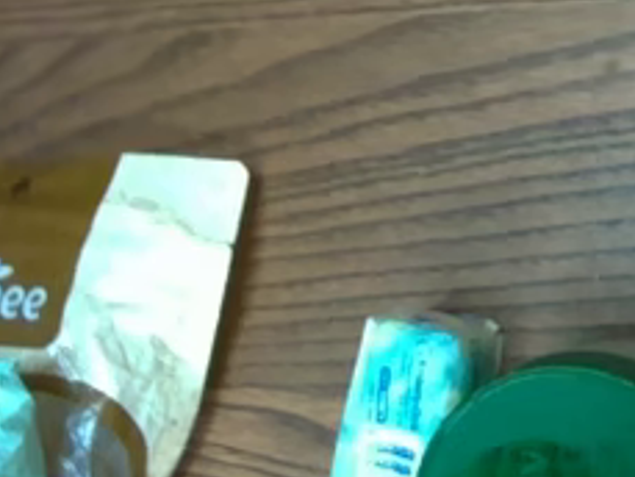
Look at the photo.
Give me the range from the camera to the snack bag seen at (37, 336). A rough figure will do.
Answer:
0.29m
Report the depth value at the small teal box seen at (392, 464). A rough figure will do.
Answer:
0.22m
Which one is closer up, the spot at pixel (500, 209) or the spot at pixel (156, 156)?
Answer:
the spot at pixel (500, 209)
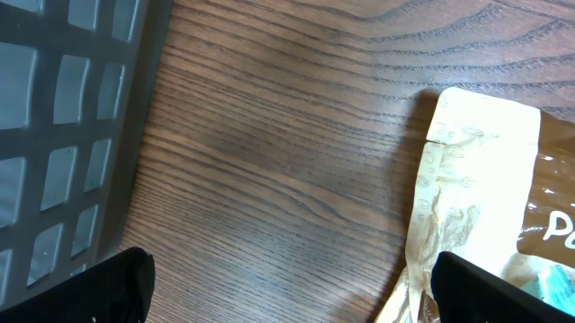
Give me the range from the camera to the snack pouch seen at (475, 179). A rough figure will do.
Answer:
0.13m
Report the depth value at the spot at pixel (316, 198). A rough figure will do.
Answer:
0.18m
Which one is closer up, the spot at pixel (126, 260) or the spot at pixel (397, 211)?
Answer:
the spot at pixel (126, 260)
